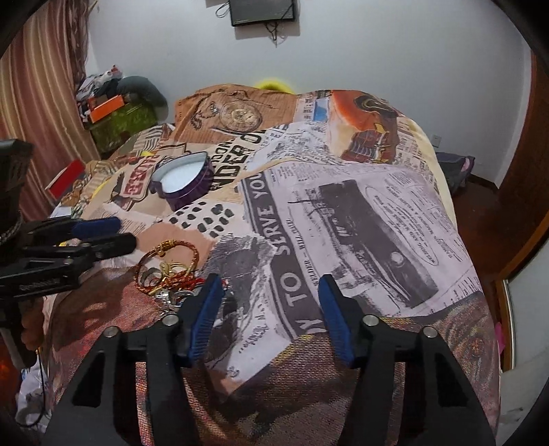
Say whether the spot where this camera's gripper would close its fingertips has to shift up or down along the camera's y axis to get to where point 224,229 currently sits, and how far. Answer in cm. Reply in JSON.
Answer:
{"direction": "up", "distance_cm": 3.5}

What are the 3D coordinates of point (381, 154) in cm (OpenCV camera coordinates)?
(24.5, -15.7, 39.1)

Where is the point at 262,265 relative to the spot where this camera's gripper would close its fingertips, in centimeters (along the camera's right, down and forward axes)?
(-0.5, -0.7, 3.2)

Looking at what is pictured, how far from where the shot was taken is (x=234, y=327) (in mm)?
121

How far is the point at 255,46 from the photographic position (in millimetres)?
994

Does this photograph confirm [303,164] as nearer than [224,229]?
No

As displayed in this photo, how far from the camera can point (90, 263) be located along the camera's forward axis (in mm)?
111

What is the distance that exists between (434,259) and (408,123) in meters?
0.510

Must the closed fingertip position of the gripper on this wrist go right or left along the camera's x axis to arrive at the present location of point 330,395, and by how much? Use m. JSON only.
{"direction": "right", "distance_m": 0.033}

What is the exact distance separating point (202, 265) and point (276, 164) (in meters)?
0.164

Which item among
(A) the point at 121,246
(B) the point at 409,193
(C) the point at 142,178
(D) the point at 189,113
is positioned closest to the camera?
(A) the point at 121,246

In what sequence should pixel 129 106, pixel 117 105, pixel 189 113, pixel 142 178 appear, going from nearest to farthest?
pixel 142 178 → pixel 189 113 → pixel 117 105 → pixel 129 106

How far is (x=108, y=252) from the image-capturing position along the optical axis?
0.128 m

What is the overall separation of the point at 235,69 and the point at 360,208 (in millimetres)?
1436

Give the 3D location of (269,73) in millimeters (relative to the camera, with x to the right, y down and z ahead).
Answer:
(11, -1012, 1133)

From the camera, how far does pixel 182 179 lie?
29.0cm

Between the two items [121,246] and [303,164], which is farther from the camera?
[303,164]

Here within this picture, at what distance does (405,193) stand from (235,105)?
1.825ft

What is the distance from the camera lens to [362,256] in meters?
0.175

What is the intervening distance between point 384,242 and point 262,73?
141.6cm

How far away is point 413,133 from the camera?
1.428ft

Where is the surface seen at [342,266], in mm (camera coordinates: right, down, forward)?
(63, 33, 169)

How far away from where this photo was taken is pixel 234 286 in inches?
5.78

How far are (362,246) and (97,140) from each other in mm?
2001

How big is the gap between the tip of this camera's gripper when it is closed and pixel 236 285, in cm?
3.1

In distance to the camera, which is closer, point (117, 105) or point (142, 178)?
point (142, 178)

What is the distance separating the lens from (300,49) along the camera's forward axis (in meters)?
0.960
